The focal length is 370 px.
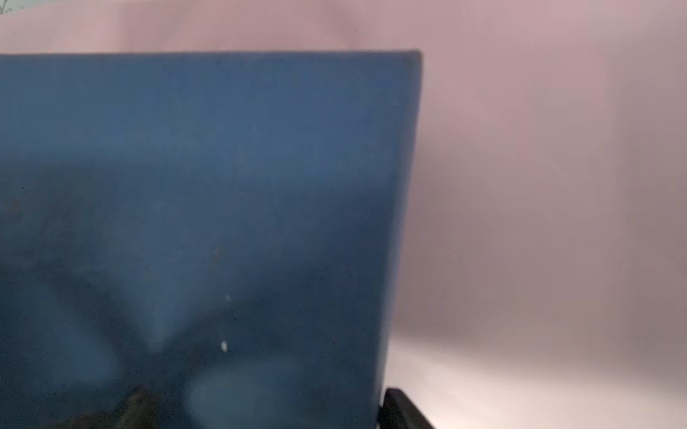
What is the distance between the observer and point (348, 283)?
82 millimetres

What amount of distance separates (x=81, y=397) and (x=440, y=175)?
0.140 m

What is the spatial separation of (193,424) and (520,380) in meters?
0.117

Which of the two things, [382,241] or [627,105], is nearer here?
[382,241]

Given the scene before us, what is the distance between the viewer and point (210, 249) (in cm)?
8.7

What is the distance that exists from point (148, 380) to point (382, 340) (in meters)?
0.061

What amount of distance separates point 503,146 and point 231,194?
10.6 centimetres

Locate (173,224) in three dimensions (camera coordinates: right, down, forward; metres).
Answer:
(-0.043, 0.003, 0.088)

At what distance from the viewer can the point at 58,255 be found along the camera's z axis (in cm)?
9.4

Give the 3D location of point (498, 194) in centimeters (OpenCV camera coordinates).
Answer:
(5.4, -0.7, 15.0)

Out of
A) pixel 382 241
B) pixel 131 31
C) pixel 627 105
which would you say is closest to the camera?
pixel 382 241

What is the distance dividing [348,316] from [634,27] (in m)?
0.136

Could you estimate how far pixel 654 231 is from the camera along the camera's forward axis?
0.144 m

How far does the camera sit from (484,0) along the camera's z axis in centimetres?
14.8

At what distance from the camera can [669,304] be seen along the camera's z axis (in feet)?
0.475

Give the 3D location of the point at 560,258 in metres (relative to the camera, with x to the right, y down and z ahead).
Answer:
(0.073, 0.014, 0.148)

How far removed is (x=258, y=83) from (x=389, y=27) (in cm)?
8.9

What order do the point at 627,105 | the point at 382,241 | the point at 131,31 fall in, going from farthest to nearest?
the point at 131,31 → the point at 627,105 → the point at 382,241

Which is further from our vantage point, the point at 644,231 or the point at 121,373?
the point at 644,231

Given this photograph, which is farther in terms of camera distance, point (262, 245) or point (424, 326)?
point (424, 326)

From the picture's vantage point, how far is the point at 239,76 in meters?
0.085

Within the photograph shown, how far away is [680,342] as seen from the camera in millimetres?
145

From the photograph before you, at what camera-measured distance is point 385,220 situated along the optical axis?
0.080 metres
